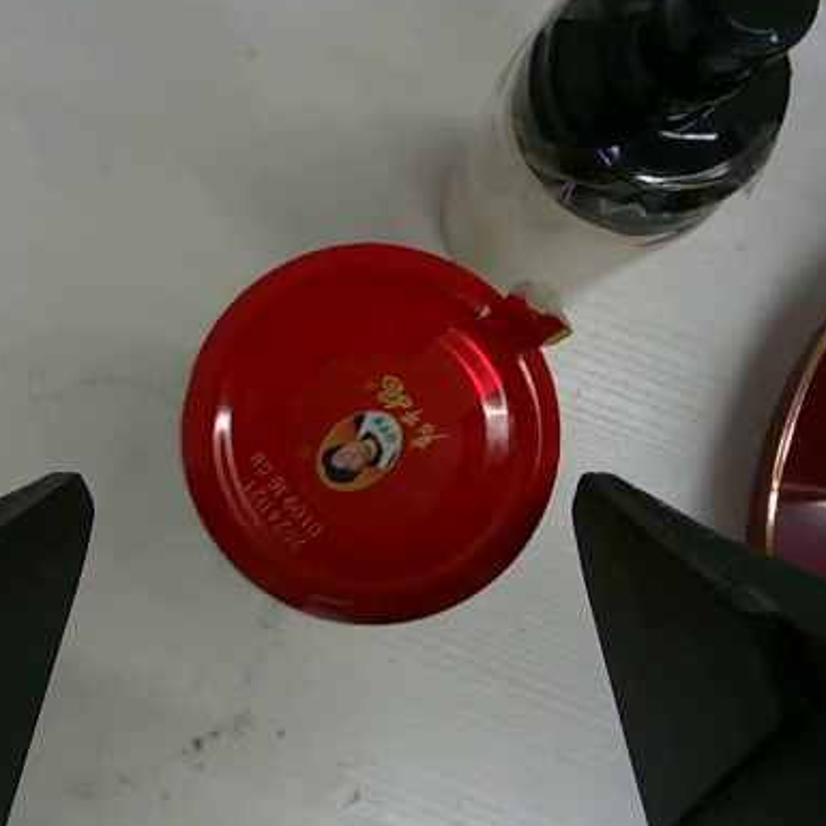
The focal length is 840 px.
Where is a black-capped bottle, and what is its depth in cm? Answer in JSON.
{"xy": [636, 110], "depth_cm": 17.0}
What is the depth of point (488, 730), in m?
0.272
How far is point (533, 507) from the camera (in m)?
0.145
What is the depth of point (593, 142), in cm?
17.6
